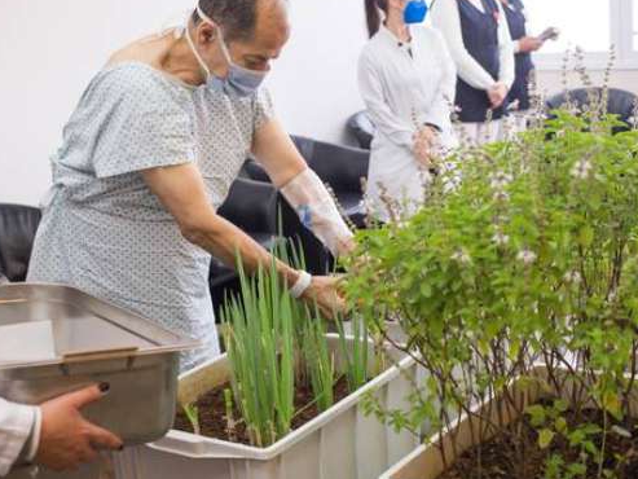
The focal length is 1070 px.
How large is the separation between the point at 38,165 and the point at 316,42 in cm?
232

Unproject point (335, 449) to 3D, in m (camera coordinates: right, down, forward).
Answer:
(0.03, 0.38, 1.95)

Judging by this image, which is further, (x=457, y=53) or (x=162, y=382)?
(x=457, y=53)

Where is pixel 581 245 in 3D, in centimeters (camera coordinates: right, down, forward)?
(38, 1, 153)

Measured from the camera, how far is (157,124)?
2032 millimetres

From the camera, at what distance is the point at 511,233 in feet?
4.69

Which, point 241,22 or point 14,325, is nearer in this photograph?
point 14,325

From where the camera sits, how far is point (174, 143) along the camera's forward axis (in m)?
2.04

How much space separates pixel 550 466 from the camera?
5.49 feet

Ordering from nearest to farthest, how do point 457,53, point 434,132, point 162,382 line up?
point 162,382 < point 434,132 < point 457,53

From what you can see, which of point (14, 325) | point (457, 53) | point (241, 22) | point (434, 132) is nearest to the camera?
point (14, 325)

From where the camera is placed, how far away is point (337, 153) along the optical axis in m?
5.73

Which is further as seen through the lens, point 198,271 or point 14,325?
point 198,271

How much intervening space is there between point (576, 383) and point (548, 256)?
43 cm

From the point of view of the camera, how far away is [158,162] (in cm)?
203

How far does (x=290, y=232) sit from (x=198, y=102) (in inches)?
104

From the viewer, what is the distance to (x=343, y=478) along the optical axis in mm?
1979

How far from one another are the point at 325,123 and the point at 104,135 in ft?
14.1

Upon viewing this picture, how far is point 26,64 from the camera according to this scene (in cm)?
429

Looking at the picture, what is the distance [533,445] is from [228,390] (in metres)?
0.61

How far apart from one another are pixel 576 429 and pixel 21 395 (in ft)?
2.89

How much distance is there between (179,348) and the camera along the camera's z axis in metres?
1.38

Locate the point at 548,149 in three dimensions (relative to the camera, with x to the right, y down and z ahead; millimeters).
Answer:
(346, -136, 1605)
